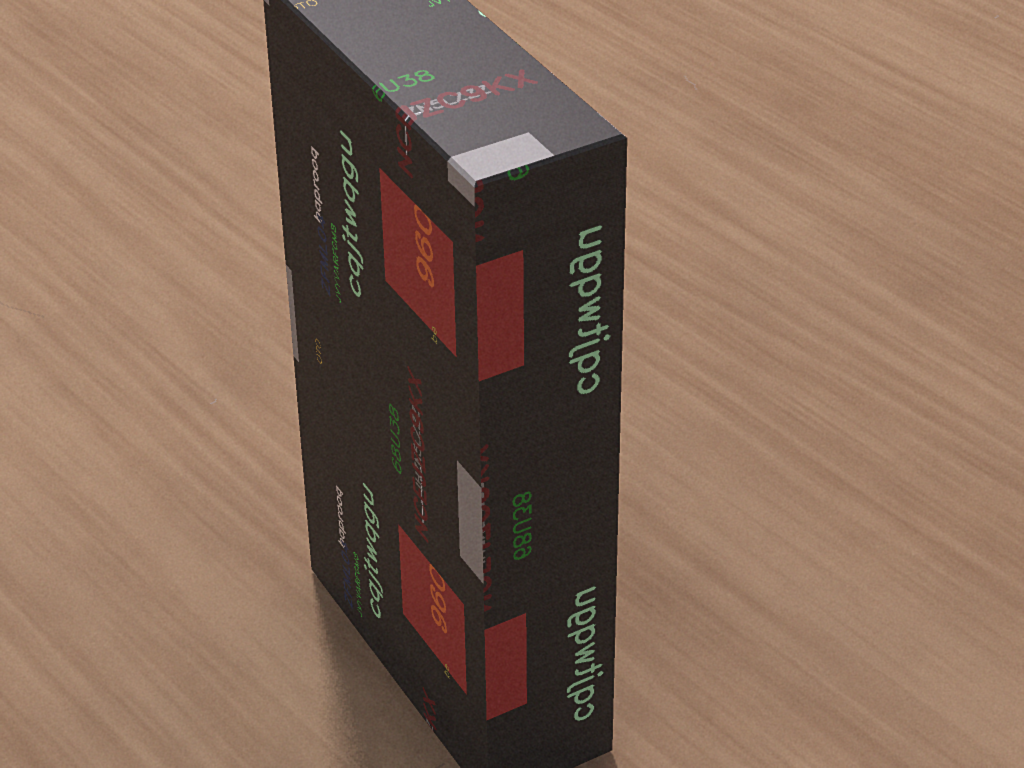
Depth estimate for pixel <611, 716>, please. Answer in metres. Round it. -> 0.57 metres
Depth estimate for pixel <418, 530>, please. Answer in metres. Round it. -> 0.54 metres
Depth estimate for pixel <397, 656>, please. Answer in metres. Round it. -> 0.59 metres
Depth estimate for pixel <282, 294>, please. Answer in metres. Round it. -> 0.73 metres
